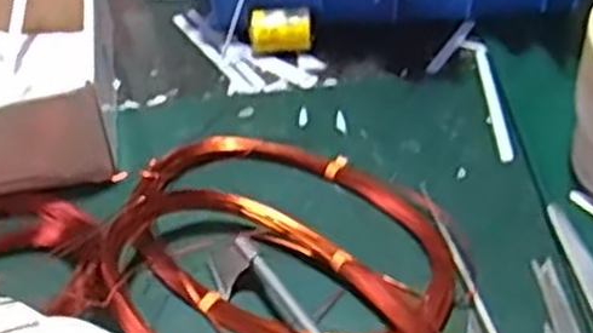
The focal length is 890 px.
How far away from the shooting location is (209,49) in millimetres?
696

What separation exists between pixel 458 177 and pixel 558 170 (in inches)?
2.47

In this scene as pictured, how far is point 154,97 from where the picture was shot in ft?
2.15

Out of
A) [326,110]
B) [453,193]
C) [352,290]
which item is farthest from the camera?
[326,110]

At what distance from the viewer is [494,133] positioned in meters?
0.60

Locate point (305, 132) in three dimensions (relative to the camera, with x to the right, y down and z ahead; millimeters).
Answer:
(6, -23, 615)

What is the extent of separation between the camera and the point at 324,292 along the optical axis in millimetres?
511

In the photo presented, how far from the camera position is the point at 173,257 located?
1.753 feet

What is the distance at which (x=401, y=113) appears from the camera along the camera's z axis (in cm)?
62.8

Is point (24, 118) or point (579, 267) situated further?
point (24, 118)

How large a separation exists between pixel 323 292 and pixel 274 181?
9.6cm

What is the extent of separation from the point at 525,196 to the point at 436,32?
184 millimetres

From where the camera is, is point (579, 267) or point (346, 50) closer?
point (579, 267)

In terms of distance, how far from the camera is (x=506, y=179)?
57.5 cm

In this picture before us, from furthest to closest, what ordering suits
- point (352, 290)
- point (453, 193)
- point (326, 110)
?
point (326, 110) > point (453, 193) > point (352, 290)

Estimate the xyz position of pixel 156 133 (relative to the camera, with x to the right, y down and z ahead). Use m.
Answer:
(-0.098, -0.023, 0.618)

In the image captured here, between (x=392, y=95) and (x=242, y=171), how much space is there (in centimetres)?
13.3

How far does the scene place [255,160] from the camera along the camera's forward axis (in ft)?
1.92

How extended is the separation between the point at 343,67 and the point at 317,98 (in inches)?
1.76

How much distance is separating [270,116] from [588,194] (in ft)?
0.71

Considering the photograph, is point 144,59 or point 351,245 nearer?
point 351,245

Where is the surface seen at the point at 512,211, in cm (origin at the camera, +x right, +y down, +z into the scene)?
(13.4, 2.8, 55.6)

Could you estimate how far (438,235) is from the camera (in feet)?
1.79
